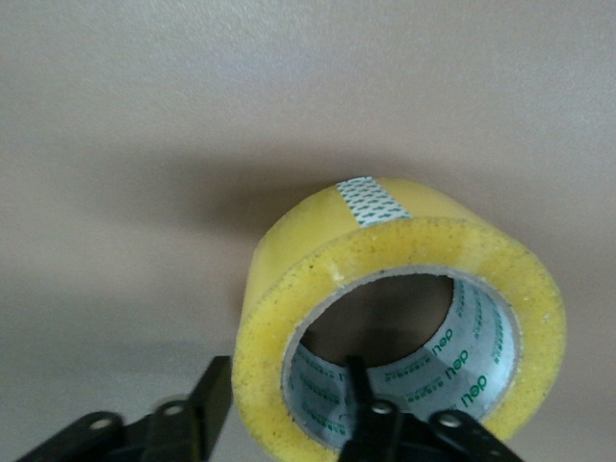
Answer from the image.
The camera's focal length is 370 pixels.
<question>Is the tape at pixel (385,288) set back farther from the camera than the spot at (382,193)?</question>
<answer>yes</answer>
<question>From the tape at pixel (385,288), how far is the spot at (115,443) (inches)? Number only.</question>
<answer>4.3</answer>
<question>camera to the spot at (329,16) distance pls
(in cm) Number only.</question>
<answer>12.3</answer>
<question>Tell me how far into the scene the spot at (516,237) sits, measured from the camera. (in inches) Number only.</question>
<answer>6.2</answer>
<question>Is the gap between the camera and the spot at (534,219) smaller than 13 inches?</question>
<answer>yes</answer>
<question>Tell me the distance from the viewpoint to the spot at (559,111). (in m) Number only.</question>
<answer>0.140</answer>
